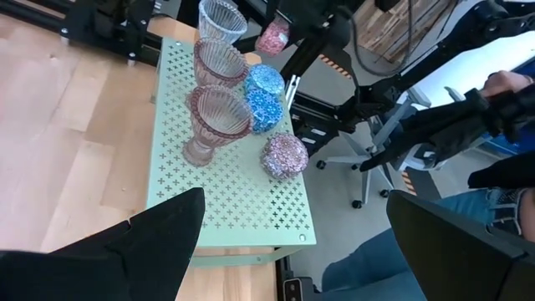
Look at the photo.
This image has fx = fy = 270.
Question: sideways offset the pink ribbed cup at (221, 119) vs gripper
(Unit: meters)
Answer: Left by 0.06 meters

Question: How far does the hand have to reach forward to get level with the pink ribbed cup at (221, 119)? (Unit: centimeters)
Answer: 18 centimeters

